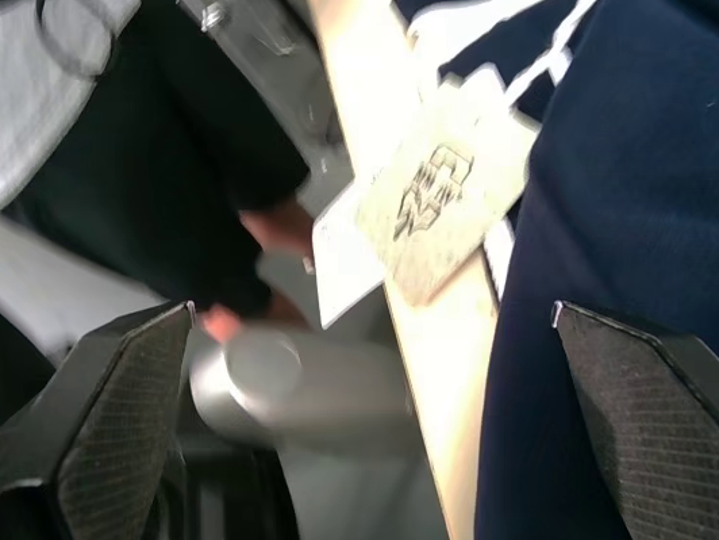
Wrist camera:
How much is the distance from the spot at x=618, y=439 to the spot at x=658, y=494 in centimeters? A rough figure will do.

1 centimetre.

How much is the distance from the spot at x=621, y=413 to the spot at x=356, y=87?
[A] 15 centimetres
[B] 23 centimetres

B

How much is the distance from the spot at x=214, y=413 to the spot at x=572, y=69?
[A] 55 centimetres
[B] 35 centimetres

B

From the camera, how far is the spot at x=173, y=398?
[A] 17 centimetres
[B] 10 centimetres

B

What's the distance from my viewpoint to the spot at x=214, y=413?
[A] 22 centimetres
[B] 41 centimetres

B

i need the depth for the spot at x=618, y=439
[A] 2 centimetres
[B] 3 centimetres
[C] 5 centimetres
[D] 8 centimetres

D

